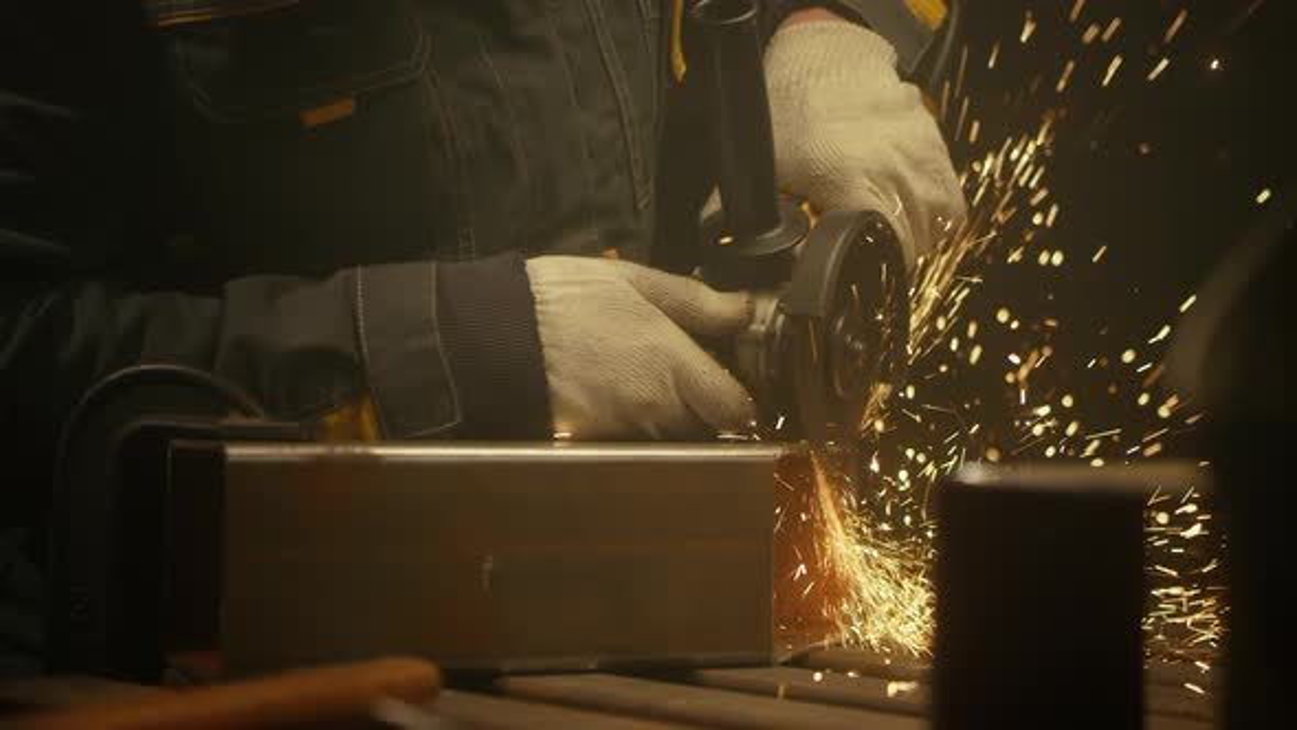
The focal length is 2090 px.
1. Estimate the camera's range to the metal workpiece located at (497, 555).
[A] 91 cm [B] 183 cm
A
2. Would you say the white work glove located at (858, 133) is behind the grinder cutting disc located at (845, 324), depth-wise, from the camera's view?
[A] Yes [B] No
A
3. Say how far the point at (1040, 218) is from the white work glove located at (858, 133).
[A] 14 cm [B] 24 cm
B
